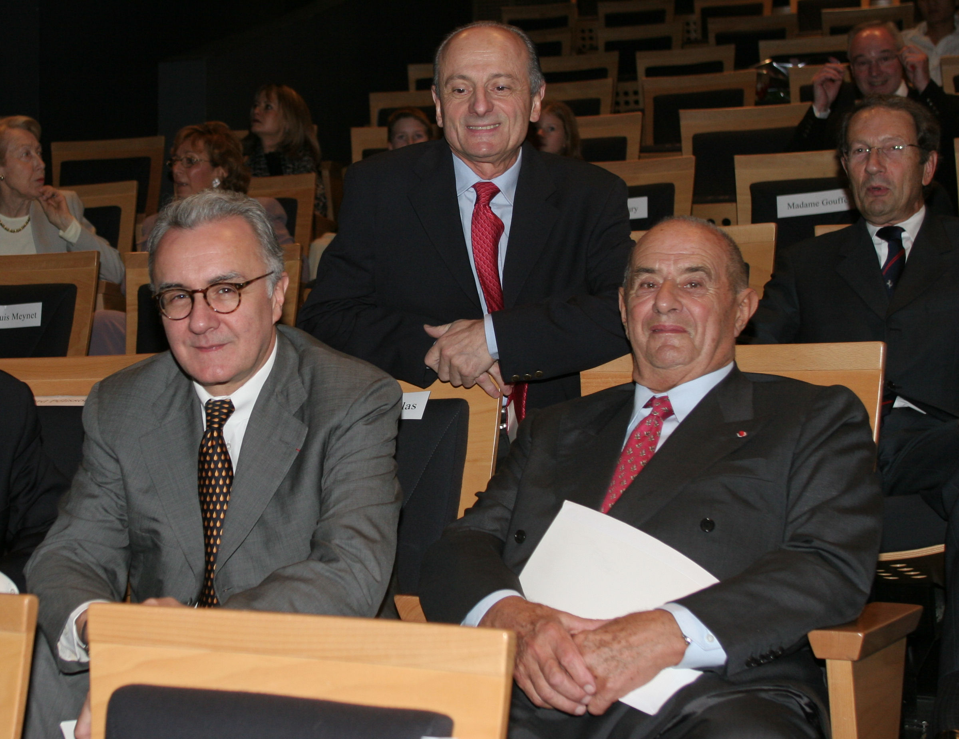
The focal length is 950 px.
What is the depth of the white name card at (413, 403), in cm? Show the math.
Edges: (402, 399), (428, 399)
Real span ≈ 5.8 cm
Apparent span = 428 − 402 = 26 px
Depth = focal length × real span / apparent span = 950 × 5.8 / 26 = 211.9 cm
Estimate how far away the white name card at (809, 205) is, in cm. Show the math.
Edges: (776, 207), (849, 199)
Real span ≈ 27.7 cm
Apparent span = √((849 − 776)² + (207 − 199)²) = 73 px
Depth = focal length × real span / apparent span = 950 × 27.7 / 73 = 360.5 cm
